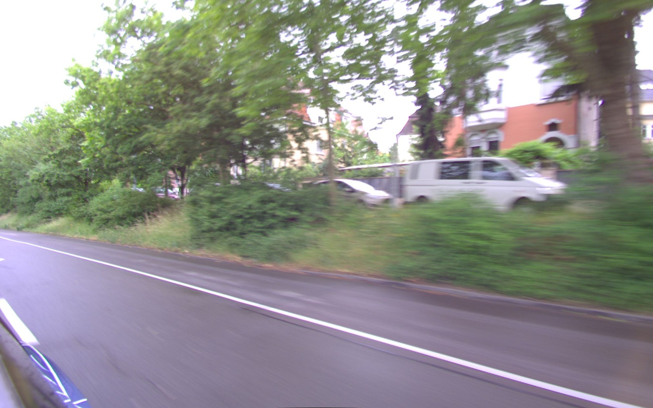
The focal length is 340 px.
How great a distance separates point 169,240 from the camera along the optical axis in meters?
14.9

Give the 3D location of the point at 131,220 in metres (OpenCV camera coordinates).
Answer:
(-10.97, 0.99, 19.61)

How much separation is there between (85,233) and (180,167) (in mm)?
10953

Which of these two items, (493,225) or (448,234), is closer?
(493,225)

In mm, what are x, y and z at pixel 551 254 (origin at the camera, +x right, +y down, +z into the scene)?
(4186, 916, 6175)

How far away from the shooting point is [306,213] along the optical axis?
1145 cm

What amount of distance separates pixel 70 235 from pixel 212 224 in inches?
756

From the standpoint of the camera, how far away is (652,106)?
131 feet

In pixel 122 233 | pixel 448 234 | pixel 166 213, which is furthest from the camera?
pixel 166 213

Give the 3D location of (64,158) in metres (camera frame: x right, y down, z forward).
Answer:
(-22.10, -3.73, 29.21)

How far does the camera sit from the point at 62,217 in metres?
34.7

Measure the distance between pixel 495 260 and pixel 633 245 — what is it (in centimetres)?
189

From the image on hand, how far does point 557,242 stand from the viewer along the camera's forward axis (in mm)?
6748

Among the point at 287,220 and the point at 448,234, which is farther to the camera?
the point at 287,220

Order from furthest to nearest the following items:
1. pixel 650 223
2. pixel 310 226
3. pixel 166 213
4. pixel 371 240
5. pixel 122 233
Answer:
1. pixel 166 213
2. pixel 122 233
3. pixel 310 226
4. pixel 371 240
5. pixel 650 223

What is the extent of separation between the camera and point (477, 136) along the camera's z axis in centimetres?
2336

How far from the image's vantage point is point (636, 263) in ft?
15.7

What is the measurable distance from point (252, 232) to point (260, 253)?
42.1 inches

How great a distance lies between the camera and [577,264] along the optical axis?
606 centimetres

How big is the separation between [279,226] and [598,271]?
804 centimetres

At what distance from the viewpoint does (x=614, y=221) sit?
18.3ft

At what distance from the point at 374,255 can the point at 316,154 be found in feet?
98.6

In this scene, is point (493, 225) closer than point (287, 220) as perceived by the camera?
Yes
